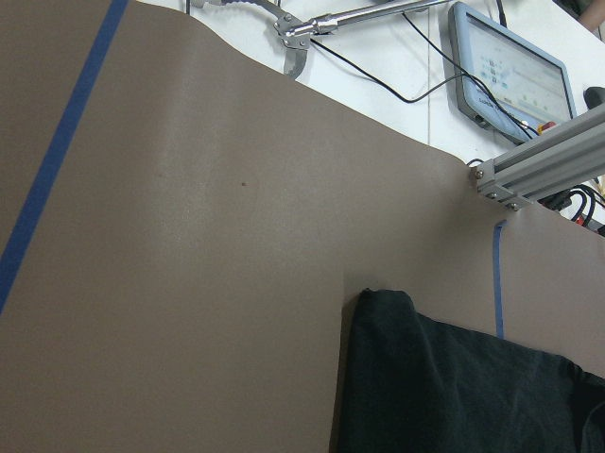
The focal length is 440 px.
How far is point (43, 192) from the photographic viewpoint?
25.8 cm

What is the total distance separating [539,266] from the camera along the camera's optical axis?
1.591 ft

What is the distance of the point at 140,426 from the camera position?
0.810 feet

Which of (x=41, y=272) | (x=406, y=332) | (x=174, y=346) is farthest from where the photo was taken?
(x=406, y=332)

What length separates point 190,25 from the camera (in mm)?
345

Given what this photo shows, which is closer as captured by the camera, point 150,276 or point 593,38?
point 150,276

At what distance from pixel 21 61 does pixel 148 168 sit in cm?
10.0

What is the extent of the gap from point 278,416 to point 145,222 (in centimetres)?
15.4

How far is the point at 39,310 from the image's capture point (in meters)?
0.240

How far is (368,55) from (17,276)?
0.527 m

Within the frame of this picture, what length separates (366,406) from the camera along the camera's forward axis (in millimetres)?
314

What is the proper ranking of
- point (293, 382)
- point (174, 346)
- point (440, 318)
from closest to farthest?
point (174, 346)
point (293, 382)
point (440, 318)

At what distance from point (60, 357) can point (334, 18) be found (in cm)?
49.9

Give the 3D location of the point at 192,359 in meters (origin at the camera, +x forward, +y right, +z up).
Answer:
(0.272, -0.068, -0.081)

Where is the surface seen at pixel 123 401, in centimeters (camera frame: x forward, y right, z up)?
(24.7, -10.1, -9.7)

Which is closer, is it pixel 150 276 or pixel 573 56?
pixel 150 276

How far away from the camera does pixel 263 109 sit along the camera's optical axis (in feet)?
1.178

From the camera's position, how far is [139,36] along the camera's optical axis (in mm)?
322

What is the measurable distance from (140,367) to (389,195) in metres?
0.253

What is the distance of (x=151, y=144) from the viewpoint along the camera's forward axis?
0.301 meters

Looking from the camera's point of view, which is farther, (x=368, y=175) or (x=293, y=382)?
(x=368, y=175)

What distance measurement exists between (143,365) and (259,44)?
1.313 feet

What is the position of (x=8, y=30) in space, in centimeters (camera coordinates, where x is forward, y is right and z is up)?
(27.6, -18.7, 12.6)
